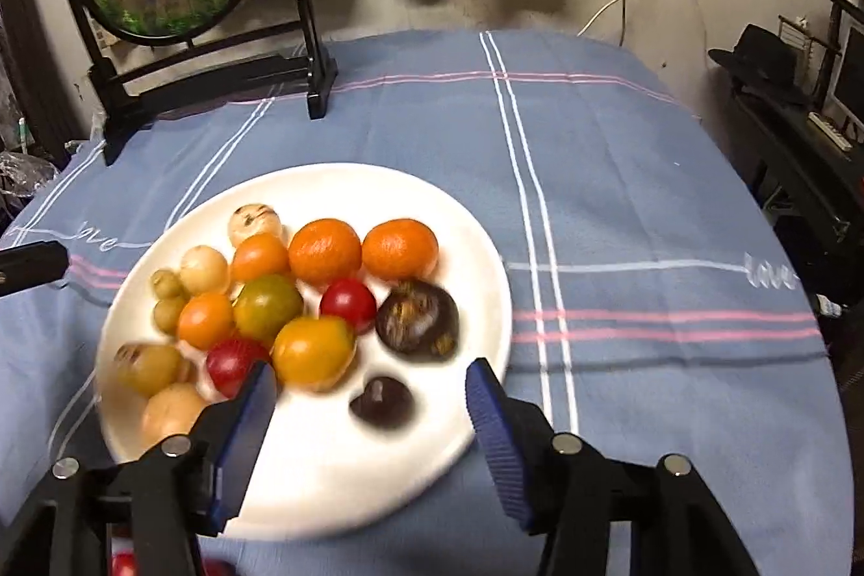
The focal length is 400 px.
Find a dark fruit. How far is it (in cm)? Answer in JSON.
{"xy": [418, 321], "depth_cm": 19.8}
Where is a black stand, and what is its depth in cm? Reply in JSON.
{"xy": [130, 112], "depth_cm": 51.4}
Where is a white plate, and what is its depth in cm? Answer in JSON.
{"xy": [329, 473], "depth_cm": 17.5}
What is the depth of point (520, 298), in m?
0.225
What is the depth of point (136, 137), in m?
0.510
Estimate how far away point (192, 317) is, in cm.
21.6
